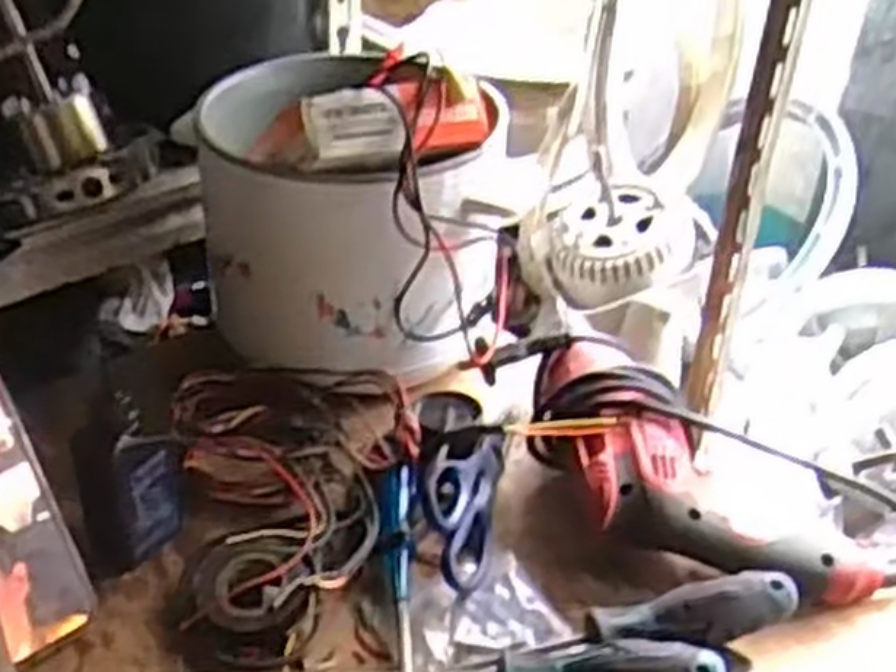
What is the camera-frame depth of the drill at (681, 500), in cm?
71.3
